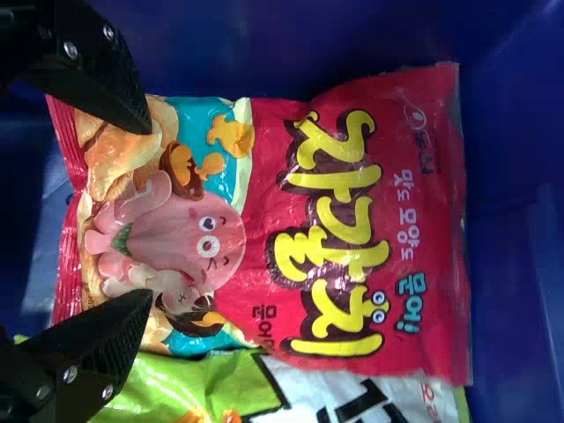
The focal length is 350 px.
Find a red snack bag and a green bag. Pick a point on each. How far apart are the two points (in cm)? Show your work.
Red snack bag: at (264, 220), depth ≈ 17.1 cm
Green bag: at (167, 387), depth ≈ 16.8 cm
Offset in the image plane ≈ 9.4 cm
Depth offset = 17.1 - 16.8 = 0.3 cm
Straight-line distance = √(offset in the image plane² + depth offset²) = √(9.4² + 0.3²) = 9.4 cm
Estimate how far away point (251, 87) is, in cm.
21.7
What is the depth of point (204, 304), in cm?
17.0
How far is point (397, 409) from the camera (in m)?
0.177
